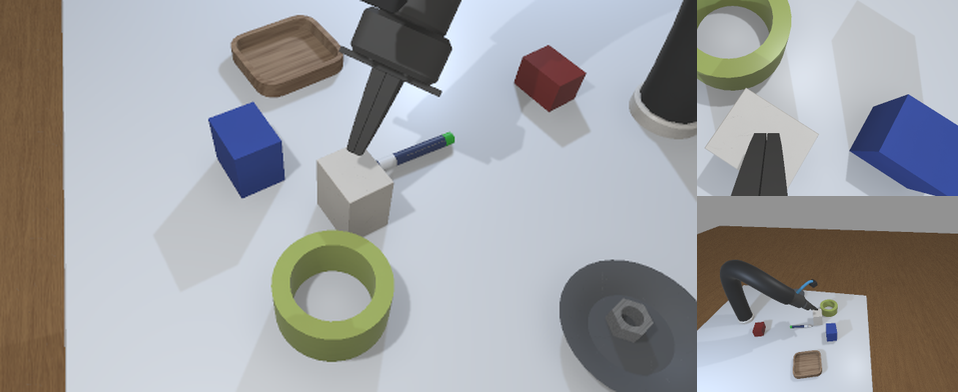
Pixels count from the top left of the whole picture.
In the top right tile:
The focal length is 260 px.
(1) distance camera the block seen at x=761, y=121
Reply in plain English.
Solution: Roughly 17.7 centimeters from the viewpoint.
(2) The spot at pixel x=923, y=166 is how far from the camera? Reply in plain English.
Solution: Close to 21.2 centimeters.
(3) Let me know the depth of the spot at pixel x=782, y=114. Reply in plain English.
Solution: Approximately 18.2 centimeters.
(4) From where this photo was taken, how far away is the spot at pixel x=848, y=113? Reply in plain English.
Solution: I'd estimate 27.2 centimeters.
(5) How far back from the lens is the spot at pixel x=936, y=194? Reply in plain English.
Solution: Around 22.7 centimeters.
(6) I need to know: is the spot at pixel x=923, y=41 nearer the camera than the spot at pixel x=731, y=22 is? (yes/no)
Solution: no
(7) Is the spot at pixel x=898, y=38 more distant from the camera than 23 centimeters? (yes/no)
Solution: yes
